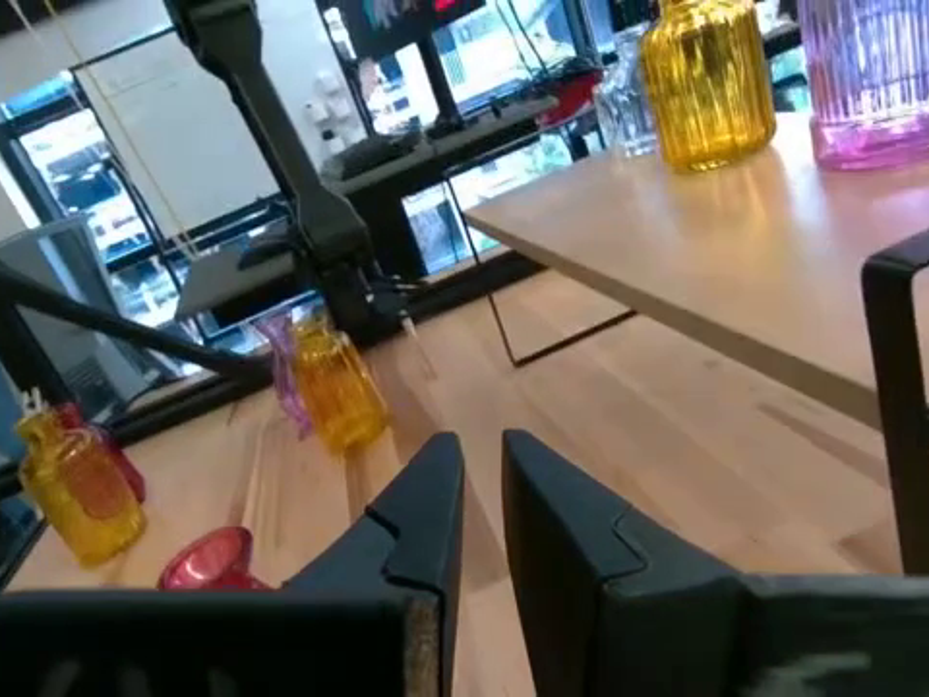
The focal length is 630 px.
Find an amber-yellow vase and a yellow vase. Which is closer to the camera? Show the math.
Amber-yellow vase: at (703, 51), depth ≈ 32.7 cm
Yellow vase: at (74, 483), depth ≈ 50.4 cm
Comparison: 32.7 < 50.4
Closer to the camera: amber-yellow vase
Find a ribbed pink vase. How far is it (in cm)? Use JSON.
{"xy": [904, 80], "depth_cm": 24.1}
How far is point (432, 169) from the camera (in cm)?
112.6
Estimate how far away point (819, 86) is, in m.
0.268
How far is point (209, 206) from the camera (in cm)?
341.5
